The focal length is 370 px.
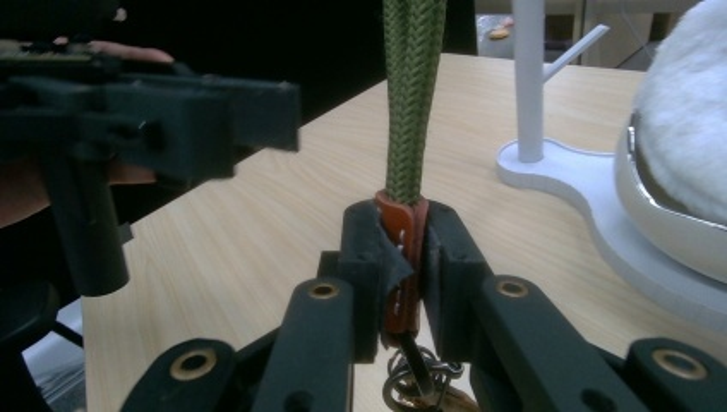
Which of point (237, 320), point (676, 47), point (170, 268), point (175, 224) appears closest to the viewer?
point (676, 47)

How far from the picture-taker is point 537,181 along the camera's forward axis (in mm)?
306

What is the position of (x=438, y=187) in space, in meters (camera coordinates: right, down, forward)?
(0.070, -0.017, 0.349)

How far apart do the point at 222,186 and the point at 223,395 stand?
0.45 m

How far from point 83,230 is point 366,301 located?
168 mm

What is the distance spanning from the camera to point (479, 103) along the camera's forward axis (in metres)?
0.46

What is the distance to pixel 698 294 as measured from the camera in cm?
19.5

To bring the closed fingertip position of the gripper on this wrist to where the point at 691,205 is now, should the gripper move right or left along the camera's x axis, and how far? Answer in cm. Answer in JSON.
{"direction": "right", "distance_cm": 14.1}

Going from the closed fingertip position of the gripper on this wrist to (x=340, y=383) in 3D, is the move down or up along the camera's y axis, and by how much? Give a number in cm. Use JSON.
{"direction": "down", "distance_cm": 1.6}

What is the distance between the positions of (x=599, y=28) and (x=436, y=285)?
27.1cm

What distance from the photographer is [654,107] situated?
7.47 inches

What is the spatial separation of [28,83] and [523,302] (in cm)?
16.0

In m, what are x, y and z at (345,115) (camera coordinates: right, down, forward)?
(-0.025, -0.128, 0.531)

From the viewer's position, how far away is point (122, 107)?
4.26 inches

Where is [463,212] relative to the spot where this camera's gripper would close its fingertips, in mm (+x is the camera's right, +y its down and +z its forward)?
(76, -1, 202)

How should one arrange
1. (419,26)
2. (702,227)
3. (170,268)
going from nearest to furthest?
(419,26)
(702,227)
(170,268)

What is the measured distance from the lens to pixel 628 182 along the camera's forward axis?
0.639 ft

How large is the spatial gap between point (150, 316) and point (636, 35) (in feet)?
7.54

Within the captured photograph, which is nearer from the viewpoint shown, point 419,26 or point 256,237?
point 419,26

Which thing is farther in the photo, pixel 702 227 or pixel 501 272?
pixel 501 272

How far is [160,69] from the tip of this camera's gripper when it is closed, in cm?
14.8

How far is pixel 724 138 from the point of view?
161mm

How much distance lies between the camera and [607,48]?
1.75m

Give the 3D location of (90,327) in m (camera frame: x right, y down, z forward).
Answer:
(-0.244, 0.108, 0.330)

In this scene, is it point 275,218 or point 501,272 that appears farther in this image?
point 275,218

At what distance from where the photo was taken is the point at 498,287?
7.1cm

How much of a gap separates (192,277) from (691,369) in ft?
1.18
